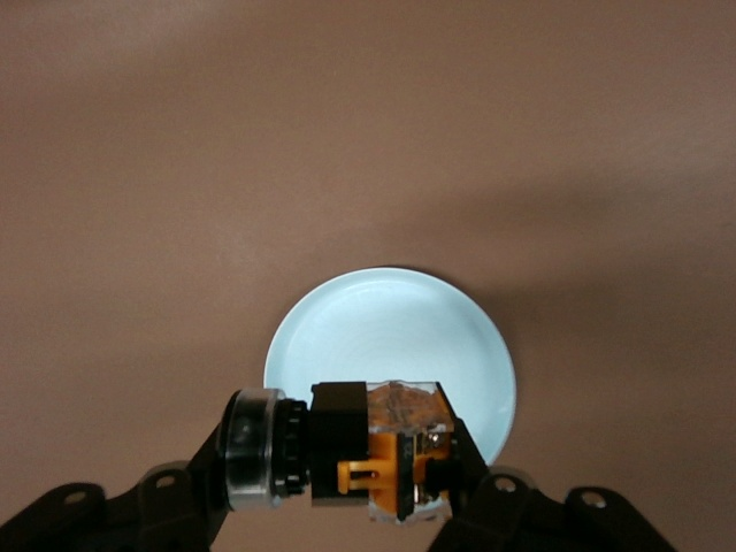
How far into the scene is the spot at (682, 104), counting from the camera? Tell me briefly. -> It's about 0.302 m away.
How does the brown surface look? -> Plain and smooth, with soft shadows
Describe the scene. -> A round, pale blue plate sits on a plain brown surface. In front of it, black gripper fingers hold a component with black, orange and clear parts.
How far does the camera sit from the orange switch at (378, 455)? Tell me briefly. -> Roughly 0.125 m from the viewpoint.
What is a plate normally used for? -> It is normally used for serving or holding food.
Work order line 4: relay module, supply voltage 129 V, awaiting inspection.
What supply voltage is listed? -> The listed supply voltage is 129 V.
